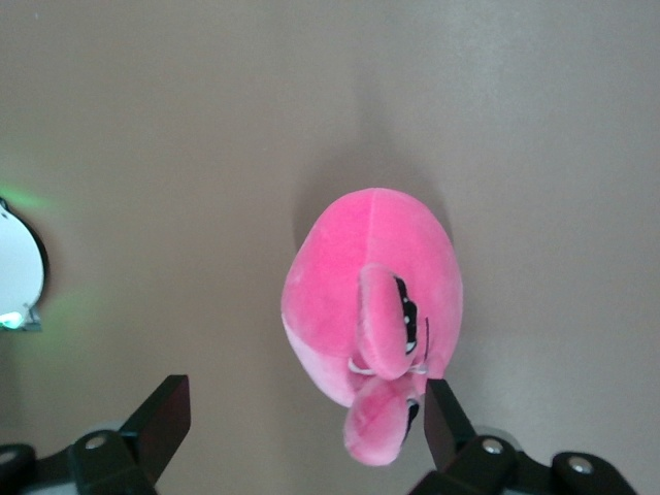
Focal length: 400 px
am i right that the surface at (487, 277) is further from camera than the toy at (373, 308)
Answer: Yes.
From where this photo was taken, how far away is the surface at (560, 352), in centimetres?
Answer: ~35.2 centimetres.
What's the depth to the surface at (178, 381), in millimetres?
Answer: ~144 millimetres.
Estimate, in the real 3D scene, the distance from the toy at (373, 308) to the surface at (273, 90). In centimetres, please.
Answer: ~26.8 centimetres.
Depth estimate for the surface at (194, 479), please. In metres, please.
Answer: ~0.516 metres.
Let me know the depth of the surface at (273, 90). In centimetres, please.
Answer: ~38.2 centimetres.
